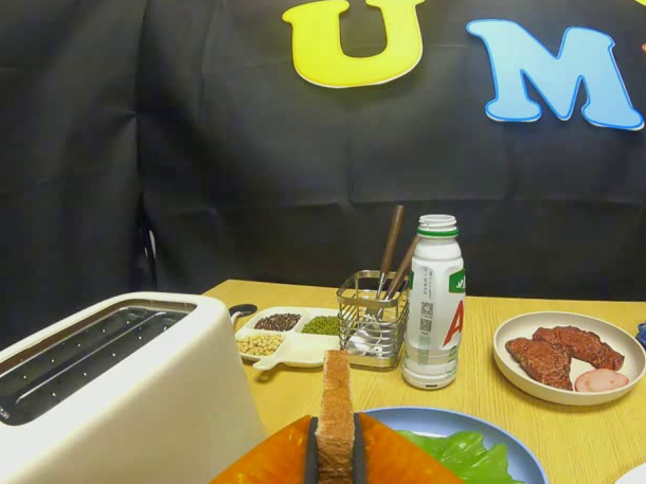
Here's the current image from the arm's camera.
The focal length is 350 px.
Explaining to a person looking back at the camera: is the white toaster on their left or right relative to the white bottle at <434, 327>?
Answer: right
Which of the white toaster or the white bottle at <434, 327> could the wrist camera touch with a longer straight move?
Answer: the white bottle
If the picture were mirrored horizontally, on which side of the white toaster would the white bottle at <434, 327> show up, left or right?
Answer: left
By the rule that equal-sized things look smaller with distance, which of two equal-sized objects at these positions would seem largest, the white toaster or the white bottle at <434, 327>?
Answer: the white toaster
